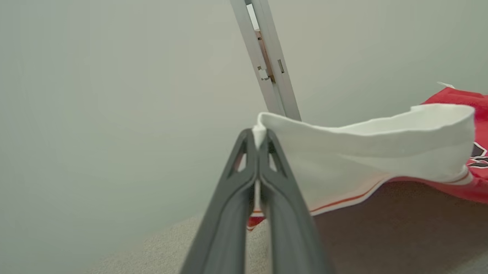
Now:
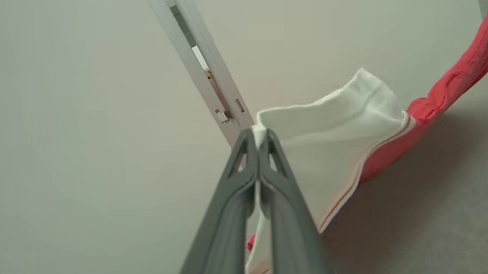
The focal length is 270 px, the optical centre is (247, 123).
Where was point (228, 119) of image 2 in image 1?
[268, 77]
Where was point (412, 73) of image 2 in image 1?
[466, 63]
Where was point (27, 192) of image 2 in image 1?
[94, 109]
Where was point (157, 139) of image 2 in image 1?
[202, 84]
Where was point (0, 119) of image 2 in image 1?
[79, 45]
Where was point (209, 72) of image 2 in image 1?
[259, 33]
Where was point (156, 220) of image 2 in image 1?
[192, 154]
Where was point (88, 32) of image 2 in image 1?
out of view
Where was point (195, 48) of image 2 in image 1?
[249, 7]
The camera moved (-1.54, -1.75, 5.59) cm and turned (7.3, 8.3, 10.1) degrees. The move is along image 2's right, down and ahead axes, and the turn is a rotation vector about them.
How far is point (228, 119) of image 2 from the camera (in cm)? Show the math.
Match in image 1: (268, 77)
Lens distortion: small
With the camera's turn undone = (268, 77) rotated by (-7.3, -8.3, -10.1) degrees = (224, 112)
Parallax in y = 112 − 119 = -7 px, too small to triangulate
Depth ≈ 63.0 cm
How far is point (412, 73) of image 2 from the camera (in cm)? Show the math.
Match in image 1: (466, 63)
Lens distortion: too large to triangulate
Depth ≈ 83.2 cm
